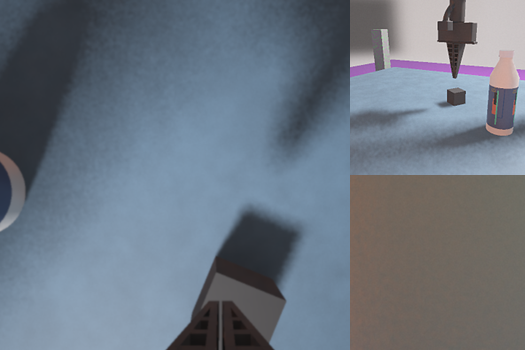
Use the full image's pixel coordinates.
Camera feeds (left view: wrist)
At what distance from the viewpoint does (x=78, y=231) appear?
0.23 m

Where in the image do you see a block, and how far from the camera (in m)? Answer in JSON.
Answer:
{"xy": [245, 295], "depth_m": 0.171}

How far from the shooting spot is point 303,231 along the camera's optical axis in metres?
0.21

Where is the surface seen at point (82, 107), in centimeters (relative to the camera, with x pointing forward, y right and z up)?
(23.3, -6.2, 4.6)

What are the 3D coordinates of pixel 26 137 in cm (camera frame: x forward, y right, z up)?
(23.7, -10.1, 2.5)

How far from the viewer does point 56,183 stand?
23.3 centimetres

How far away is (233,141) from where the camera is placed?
21.9cm

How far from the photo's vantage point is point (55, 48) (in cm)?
23.7

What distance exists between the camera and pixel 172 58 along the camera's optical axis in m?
0.23

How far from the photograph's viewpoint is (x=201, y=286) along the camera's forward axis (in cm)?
21.7

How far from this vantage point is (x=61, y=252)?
0.23 metres
